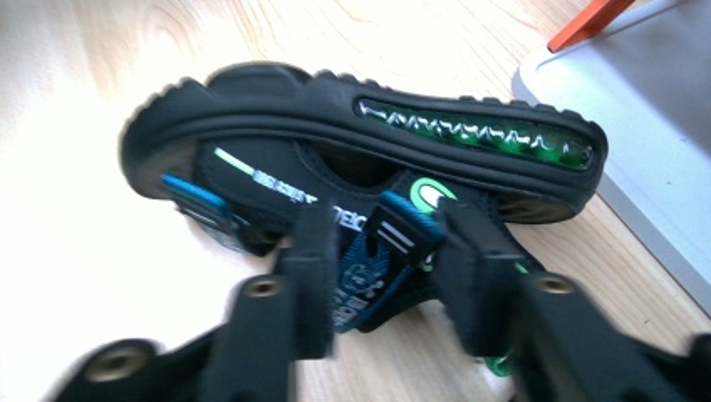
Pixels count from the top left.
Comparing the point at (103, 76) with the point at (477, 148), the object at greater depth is the point at (103, 76).
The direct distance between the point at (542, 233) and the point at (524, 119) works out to 87 millimetres.
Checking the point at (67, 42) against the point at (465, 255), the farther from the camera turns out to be the point at (67, 42).
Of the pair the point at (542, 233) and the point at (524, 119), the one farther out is the point at (542, 233).
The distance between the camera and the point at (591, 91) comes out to 211 millimetres.
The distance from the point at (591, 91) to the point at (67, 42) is 321 millimetres.
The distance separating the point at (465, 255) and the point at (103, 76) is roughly 240 millimetres.
